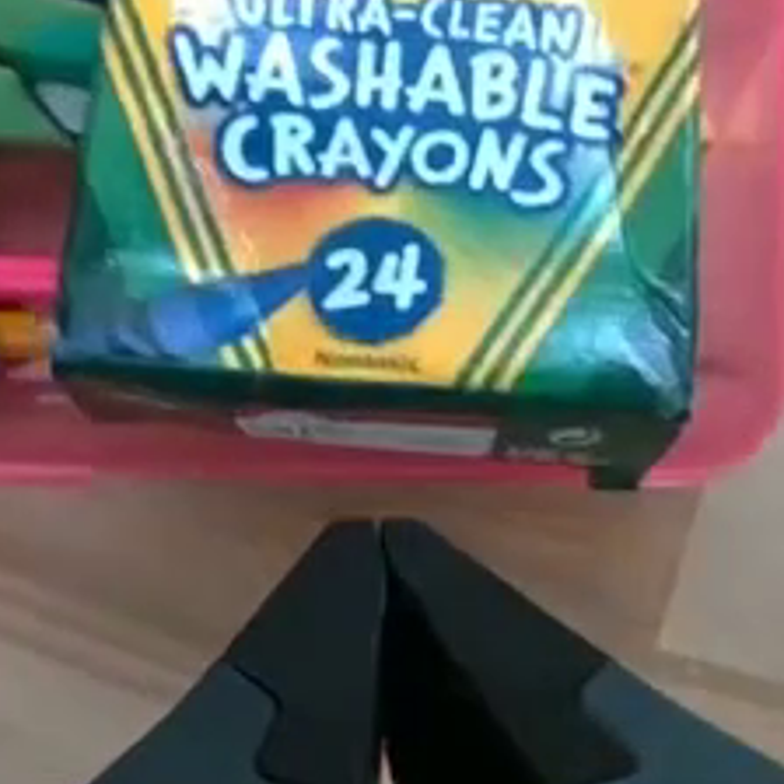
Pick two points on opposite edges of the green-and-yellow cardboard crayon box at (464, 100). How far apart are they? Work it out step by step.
Actual span ≈ 6.8 cm
Opposite edges: (98, 93), (699, 105)
Span in pixels = √((699 - 98)² + (105 - 93)²) = 601 px
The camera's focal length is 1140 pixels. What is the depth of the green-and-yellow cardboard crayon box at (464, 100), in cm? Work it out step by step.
Distance = focal length · actual span / span in pixels = 1140 · 6.8 / 601 = 12.9 cm
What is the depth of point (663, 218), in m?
0.12
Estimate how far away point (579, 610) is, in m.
0.19
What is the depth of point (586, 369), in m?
0.12
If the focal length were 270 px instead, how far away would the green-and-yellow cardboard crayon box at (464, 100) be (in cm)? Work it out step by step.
Distance = focal length · actual span / span in pixels = 270 · 6.8 / 601 = 3.1 cm
